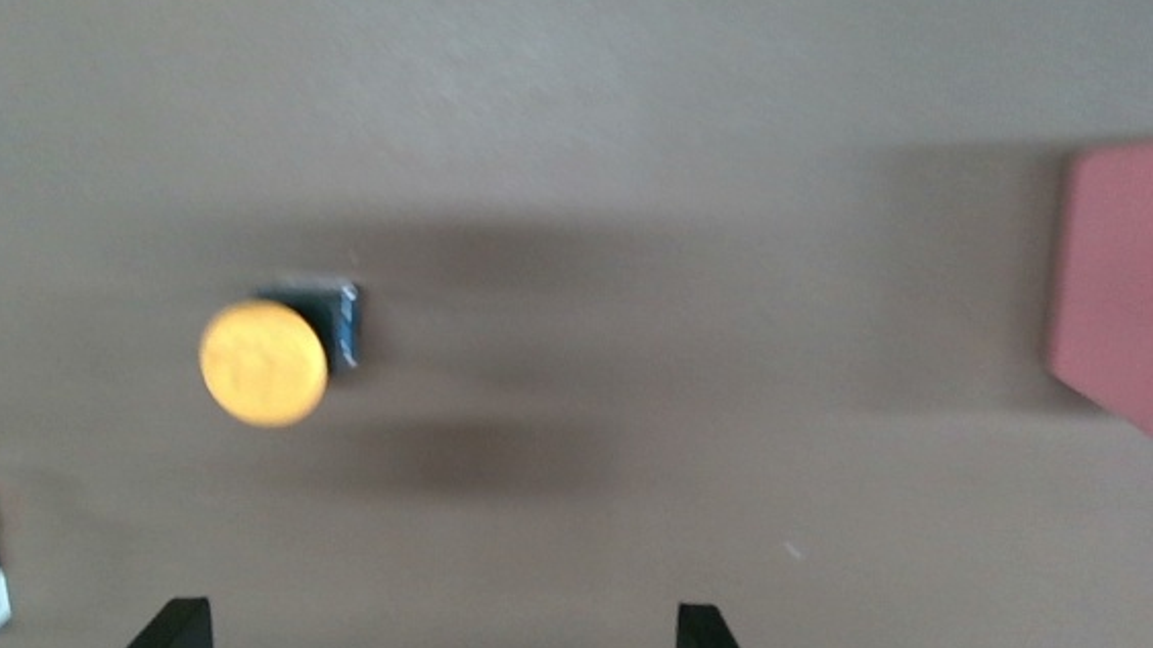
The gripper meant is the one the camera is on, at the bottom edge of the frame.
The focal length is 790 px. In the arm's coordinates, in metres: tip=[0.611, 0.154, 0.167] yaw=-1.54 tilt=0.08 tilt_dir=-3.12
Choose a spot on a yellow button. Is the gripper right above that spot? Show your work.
Yellow button: at (260, 352)
Where the gripper would land: (474, 401)
Offset right in the image ≈ -0.064 m
Offset up in the image ≈ 0.039 m
Image right, in the arm's axes = (cos(yaw), sin(yaw)) = (cos(-1.54), sin(-1.54)) = (0.031, -1.000)
Image up, in the arm's axes = (-sin(yaw), cos(yaw)) = (1.000, 0.031)
Move = offset right · image right + offset up · image up = -0.064 · (0.031, -1.000) + 0.039 · (1.000, 0.031) = (0.037, 0.065) m
Goal = tip + move = (0.611, 0.154) + (0.037, 0.065) = (0.648, 0.219) m
Length of the move = √(0.037² + 0.065²) = 0.075 m
Lined up (within 0.02 m)? 0.075 ≥ 0.02, so no
